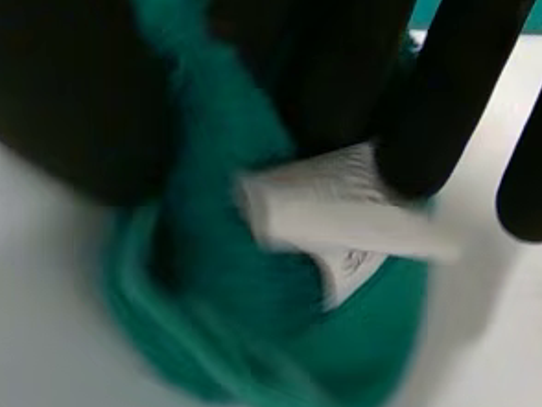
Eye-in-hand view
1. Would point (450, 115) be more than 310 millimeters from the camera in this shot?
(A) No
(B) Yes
A
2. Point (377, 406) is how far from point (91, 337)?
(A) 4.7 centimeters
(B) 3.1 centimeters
A
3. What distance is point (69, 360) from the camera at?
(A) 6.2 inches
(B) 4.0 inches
B
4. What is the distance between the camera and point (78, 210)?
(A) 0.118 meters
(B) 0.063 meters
A
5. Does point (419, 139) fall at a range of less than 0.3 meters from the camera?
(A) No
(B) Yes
B
